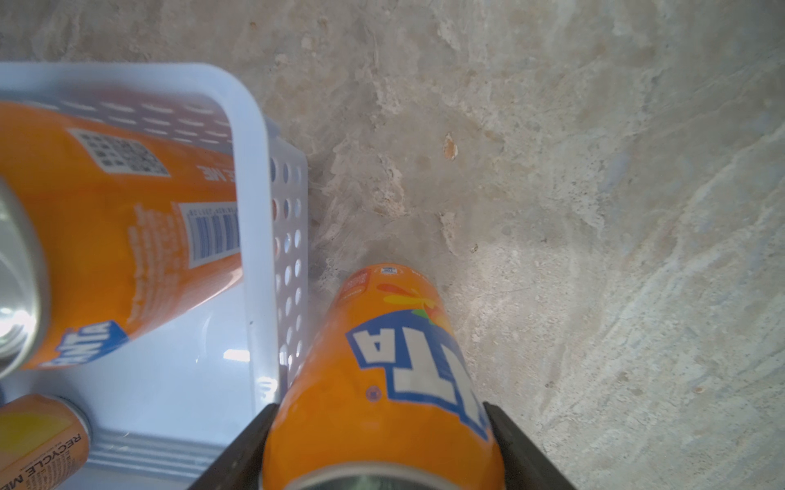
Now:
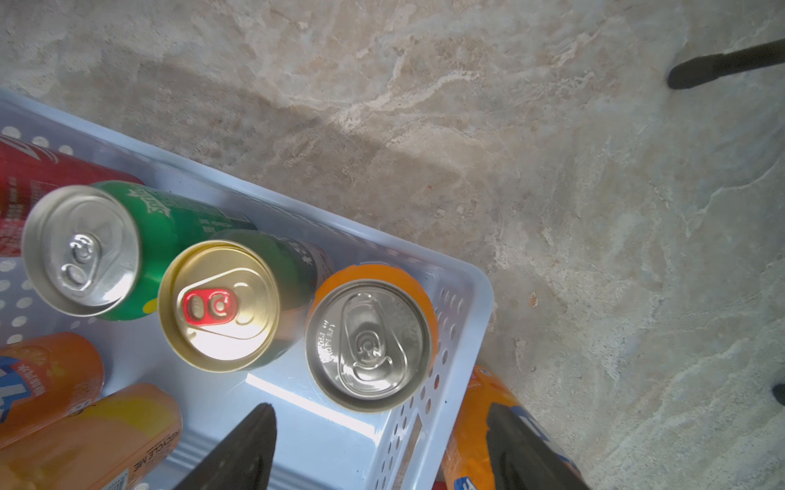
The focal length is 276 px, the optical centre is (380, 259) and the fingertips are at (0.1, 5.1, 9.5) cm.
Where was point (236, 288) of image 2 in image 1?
out of view
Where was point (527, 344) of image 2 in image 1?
[457, 216]
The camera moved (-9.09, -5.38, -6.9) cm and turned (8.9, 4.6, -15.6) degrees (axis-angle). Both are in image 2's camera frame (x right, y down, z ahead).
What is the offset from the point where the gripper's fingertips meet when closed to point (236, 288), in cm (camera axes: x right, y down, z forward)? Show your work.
In image 1: out of view, so can't triangulate
Depth ≈ 12.2 cm
Right of the camera = (x - centre x) * depth / focal length = (236 - 380) * 12.2 / 276 = -6.4 cm
Down from the camera = (y - centre y) * depth / focal length = (288 - 259) * 12.2 / 276 = 1.3 cm
From the fingertips = (right, down, depth) - fingertips = (-6.4, 1.3, 12.2) - (0.1, 5.1, 9.5) = (-6.5, -3.8, 2.7) cm
Between the fingers? no
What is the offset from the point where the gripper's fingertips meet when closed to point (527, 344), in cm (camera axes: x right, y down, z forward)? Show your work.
In image 1: (457, 216)
Lens distortion: small
Corrected for the turn = (457, 216) rotated by (-8.9, -4.6, 15.6) degrees = (436, 278)
Parallax in x = 436 - 527 = -91 px
Pixels from centre = 436 - 380 = 56 px
Depth = (focal length * move right - pixels from centre * move ahead) / parallax = (276 * (-9.09) - 56 * (-6.9)) / (-91) = (-2508.84 - (-386.4)) / (-91) = -2122.44 / (-91) = 23.3 cm
Right of the camera ≈ 12.5 cm
Down from the camera ≈ 6.7 cm
From the fingertips = (right, down, depth) - fingertips = (12.5, 6.7, 23.3) - (0.1, 5.1, 9.5) = (12.4, 1.6, 13.8) cm
Between the fingers? no
